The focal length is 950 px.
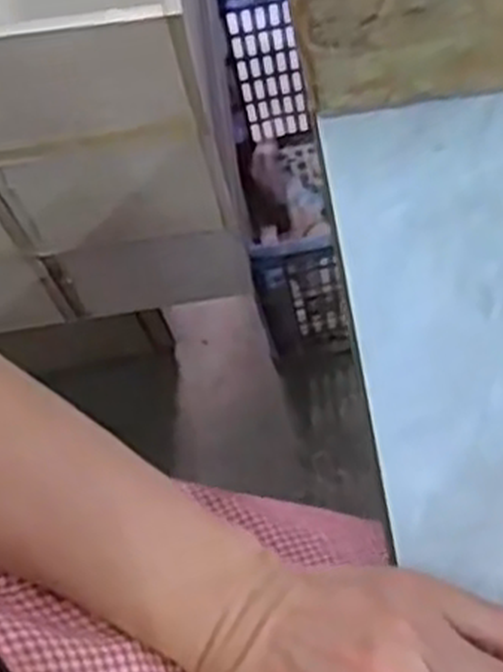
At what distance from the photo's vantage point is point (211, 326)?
118.7 centimetres

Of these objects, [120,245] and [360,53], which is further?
[120,245]

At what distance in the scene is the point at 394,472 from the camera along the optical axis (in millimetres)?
371

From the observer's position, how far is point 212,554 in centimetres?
35.6

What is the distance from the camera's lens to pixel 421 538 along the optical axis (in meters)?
0.360

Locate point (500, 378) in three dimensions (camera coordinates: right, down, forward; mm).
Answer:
(102, 17, 380)

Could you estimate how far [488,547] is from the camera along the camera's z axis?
353 mm

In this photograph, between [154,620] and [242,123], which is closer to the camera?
[154,620]

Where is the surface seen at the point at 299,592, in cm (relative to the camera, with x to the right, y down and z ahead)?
(1.8, 9.5, 34.7)

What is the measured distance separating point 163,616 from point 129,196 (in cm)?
29.7

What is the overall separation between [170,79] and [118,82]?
2.6cm

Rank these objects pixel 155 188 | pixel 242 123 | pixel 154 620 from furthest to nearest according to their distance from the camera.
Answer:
pixel 242 123 > pixel 155 188 > pixel 154 620

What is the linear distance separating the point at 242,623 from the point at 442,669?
75 millimetres

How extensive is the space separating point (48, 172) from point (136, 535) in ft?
0.867

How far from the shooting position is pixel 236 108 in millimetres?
1224

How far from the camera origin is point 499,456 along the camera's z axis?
1.200 feet

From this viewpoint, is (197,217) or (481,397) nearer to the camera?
(481,397)

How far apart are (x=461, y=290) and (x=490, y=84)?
0.346ft

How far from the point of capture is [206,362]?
46.66 inches

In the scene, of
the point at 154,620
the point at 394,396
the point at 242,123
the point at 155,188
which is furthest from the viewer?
the point at 242,123

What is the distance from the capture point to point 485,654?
0.310m

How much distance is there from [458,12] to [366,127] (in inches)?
2.68

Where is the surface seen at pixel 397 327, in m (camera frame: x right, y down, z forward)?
(0.061, -0.003, 0.394)
